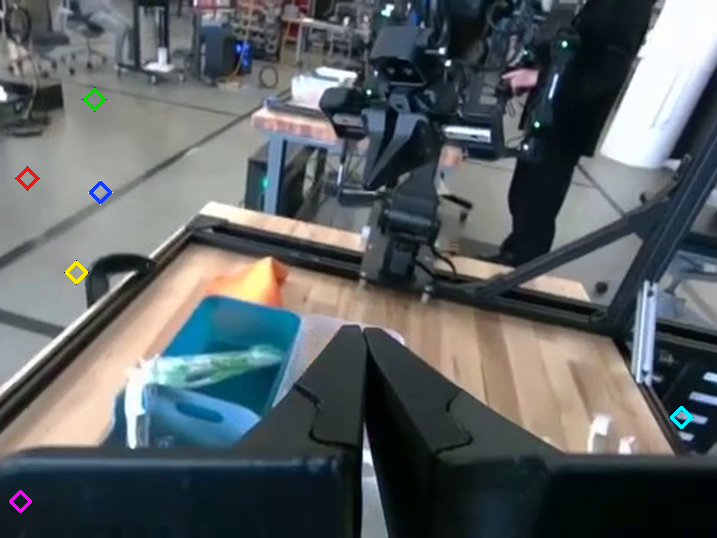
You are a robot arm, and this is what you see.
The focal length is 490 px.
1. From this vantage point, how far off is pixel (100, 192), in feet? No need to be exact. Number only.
9
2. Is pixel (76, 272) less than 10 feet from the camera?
Yep
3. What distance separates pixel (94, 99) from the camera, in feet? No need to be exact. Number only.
15
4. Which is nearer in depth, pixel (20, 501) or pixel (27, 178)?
pixel (20, 501)
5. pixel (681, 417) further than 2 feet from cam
Yep
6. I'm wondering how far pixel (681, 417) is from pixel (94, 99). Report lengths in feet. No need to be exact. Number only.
17
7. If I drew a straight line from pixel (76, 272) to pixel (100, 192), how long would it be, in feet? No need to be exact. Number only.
3
